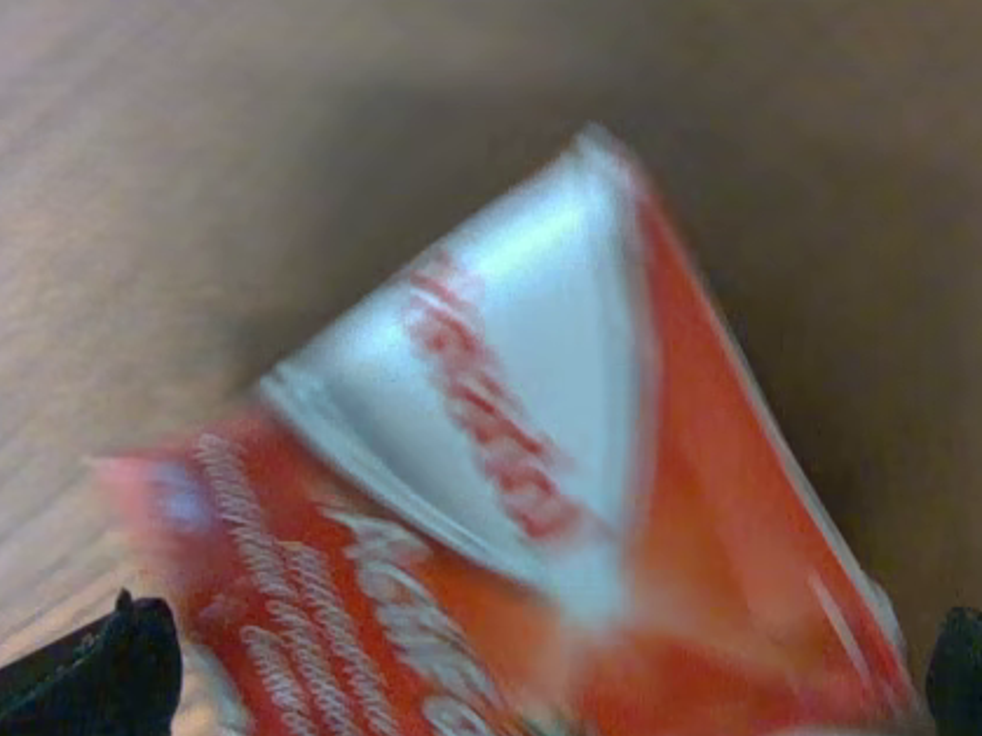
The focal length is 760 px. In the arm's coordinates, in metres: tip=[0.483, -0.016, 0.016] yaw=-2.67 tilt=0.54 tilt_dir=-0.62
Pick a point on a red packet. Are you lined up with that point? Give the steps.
Red packet: at (521, 591)
Going straight down, the gripper lands at: (551, 667)
Gap right in the picture ≈ -0.001 m
Gap up in the picture ≈ 0.012 m
Picture right, in the arm's axes = (cos(yaw), sin(yaw)) = (cos(-2.67), sin(-2.67)) = (-0.891, -0.454)
Picture up, in the arm's axes = (-sin(yaw), cos(yaw)) = (0.454, -0.891)
Move = gap right * picture right + gap up * picture up = -0.001 * (-0.891, -0.454) + 0.012 * (0.454, -0.891) = (0.006, -0.010) m
Target = tip + move = (0.483, -0.016) + (0.006, -0.010) = (0.489, -0.026) m
Length of the move = sqrt(0.006^2 + (-0.010)^2) = 0.012 m
Lined up (within 0.02 m)? 0.012 < 0.02, so yes
